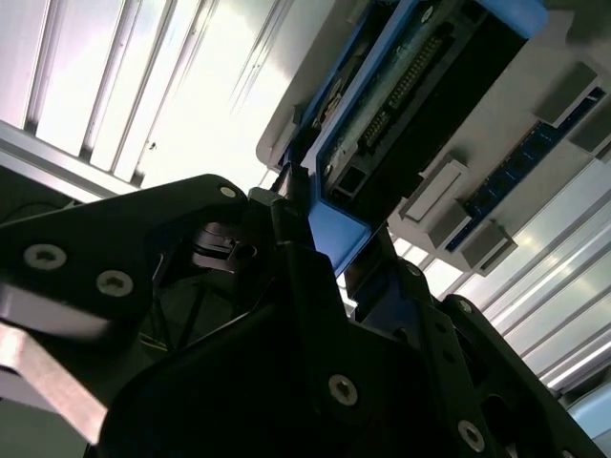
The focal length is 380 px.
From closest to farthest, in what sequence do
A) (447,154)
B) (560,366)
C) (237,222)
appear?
(237,222), (447,154), (560,366)

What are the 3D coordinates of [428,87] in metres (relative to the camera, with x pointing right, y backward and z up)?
(0.033, -0.100, 0.037)

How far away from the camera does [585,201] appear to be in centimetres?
29.4

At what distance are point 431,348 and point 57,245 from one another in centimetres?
7.8

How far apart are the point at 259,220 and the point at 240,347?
0.147 ft

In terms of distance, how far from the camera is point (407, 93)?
10.3cm

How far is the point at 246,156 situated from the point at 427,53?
0.642 feet

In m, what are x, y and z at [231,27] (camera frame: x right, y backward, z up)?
(-0.045, -0.236, 0.125)

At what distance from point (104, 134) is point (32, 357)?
0.25 metres

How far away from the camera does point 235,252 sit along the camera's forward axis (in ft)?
0.35

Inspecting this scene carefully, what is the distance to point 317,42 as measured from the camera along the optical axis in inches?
9.29

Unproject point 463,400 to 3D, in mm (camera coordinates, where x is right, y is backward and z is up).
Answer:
(32, -74, -34)

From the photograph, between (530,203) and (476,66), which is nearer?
(476,66)

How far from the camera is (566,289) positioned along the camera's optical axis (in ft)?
1.11

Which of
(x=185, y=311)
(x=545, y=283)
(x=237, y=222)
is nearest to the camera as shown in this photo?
(x=237, y=222)

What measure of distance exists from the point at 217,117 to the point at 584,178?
0.909 feet

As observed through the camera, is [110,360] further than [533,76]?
No

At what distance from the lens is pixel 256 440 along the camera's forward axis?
58 millimetres

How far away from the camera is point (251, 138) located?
0.27m

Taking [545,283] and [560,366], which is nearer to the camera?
[545,283]

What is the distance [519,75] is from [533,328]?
0.25 metres

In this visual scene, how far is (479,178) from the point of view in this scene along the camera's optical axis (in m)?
0.28

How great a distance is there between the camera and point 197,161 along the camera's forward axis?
0.28 metres
